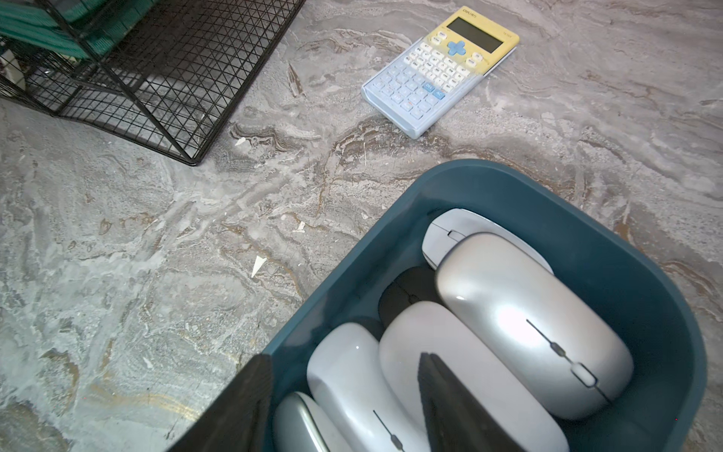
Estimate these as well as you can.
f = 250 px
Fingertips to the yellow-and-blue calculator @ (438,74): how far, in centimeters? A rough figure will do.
27 cm

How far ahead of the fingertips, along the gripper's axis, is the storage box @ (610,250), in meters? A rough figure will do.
0.06 m

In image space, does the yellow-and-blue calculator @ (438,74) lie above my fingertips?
yes

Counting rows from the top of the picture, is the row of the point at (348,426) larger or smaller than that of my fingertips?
larger

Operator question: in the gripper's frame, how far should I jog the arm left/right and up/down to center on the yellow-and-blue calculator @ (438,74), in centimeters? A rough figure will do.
right by 9 cm; up by 10 cm

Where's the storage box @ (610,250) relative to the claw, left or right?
right

